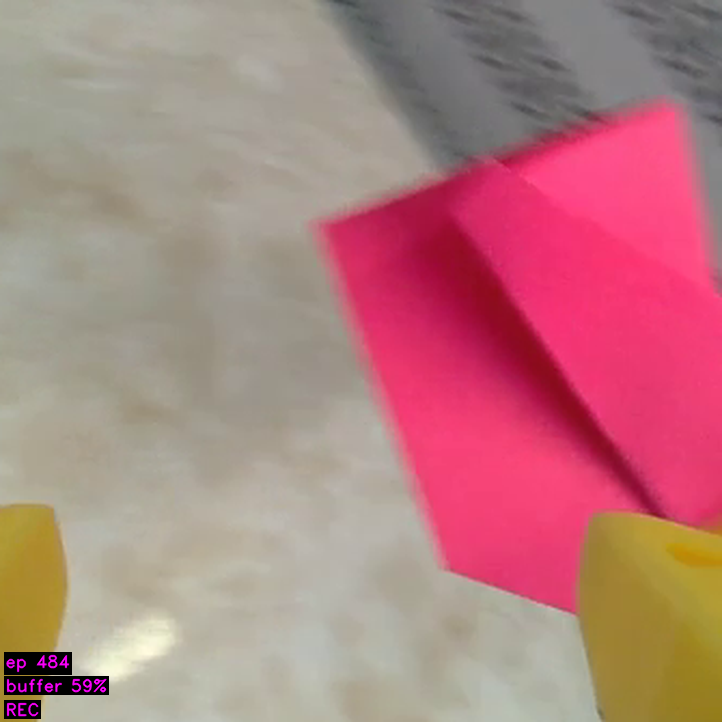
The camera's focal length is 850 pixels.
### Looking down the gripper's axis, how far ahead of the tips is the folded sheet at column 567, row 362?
10.0 cm

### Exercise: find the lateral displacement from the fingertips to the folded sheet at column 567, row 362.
right: 5.8 cm

